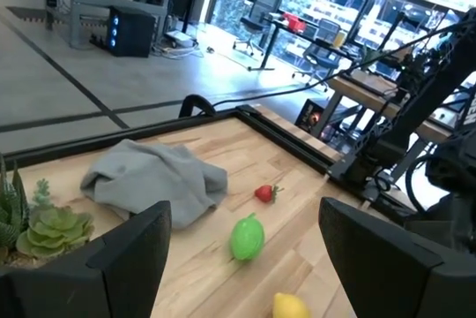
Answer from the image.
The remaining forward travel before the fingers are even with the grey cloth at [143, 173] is 29.3 cm.
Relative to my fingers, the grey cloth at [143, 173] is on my left.
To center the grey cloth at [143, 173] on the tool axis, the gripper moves 12.1 cm to the left and 10.4 cm down.
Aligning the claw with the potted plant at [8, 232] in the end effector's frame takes 19.6 cm to the left and 8.9 cm down.
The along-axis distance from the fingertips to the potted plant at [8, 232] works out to 11.7 cm.
